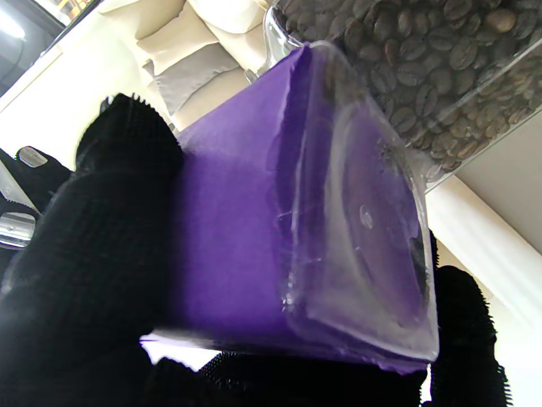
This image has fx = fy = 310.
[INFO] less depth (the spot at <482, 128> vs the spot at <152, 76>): spot at <482, 128>
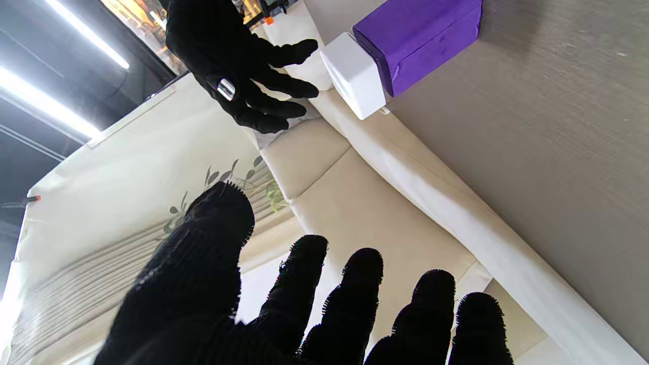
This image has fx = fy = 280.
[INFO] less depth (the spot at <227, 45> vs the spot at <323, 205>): spot at <227, 45>
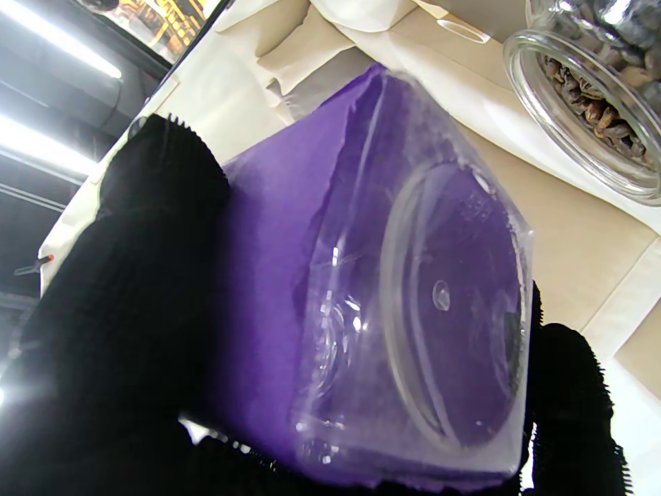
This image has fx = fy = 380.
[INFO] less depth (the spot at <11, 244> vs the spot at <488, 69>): spot at <488, 69>
